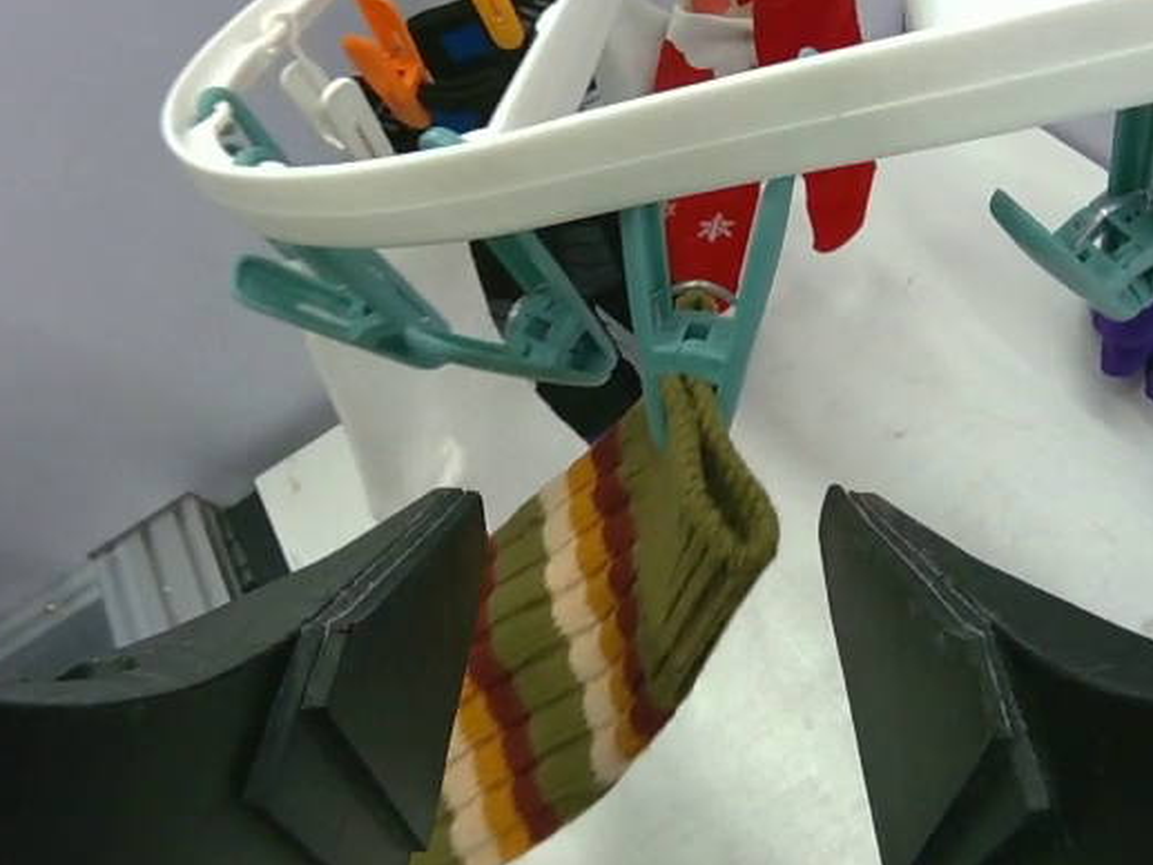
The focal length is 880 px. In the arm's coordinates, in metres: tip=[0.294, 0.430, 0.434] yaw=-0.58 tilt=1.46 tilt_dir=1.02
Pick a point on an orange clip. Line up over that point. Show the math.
Orange clip: pixel (386, 59)
Spot straight below the gripper: (787, 823)
Offset right in the picture ≈ -0.126 m
Offset up in the picture ≈ 0.250 m
Picture right, in the arm's axes = (cos(yaw), sin(yaw)) = (cos(-0.58), sin(-0.58)) = (0.836, -0.548)
Picture up, in the arm's axes = (-sin(yaw), cos(yaw)) = (0.548, 0.836)
Move = offset right × picture right + offset up × picture up = -0.126 × (0.836, -0.548) + 0.250 × (0.548, 0.836) = (0.032, 0.278) m
Goal = tip + move = (0.294, 0.430) + (0.032, 0.278) = (0.326, 0.708) m
Distance to move = √(0.032² + 0.278²) = 0.280 m
Lined up before moving (within 0.02 m)? 0.280 ≥ 0.02, so no
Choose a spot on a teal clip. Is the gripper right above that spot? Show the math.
Teal clip: pixel (1111, 253)
Spot straight below the gripper: (787, 823)
Offset right in the picture ≈ 0.092 m
Offset up in the picture ≈ 0.051 m
Picture right, in the arm's axes = (cos(yaw), sin(yaw)) = (cos(-0.58), sin(-0.58)) = (0.836, -0.548)
Picture up, in the arm's axes = (-sin(yaw), cos(yaw)) = (0.548, 0.836)
Move = offset right × picture right + offset up × picture up = 0.092 × (0.836, -0.548) + 0.051 × (0.548, 0.836) = (0.105, -0.008) m
Goal = tip + move = (0.294, 0.430) + (0.105, -0.008) = (0.399, 0.422) m
Distance to move = √(0.105² + (-0.008)²) = 0.105 m
Lined up (within 0.02 m)? 0.105 ≥ 0.02, so no
